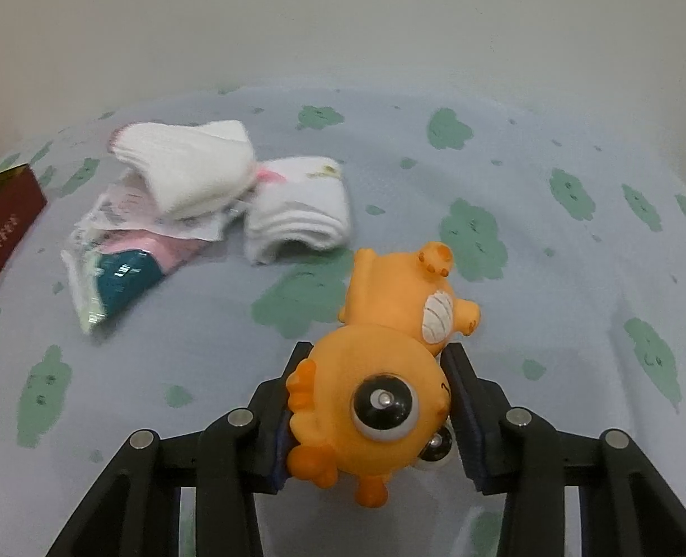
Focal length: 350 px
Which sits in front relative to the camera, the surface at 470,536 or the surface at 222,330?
the surface at 470,536
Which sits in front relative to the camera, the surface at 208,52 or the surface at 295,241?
the surface at 295,241
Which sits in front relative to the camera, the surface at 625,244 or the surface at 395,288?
the surface at 395,288
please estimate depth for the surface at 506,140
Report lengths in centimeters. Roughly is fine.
about 28 centimetres
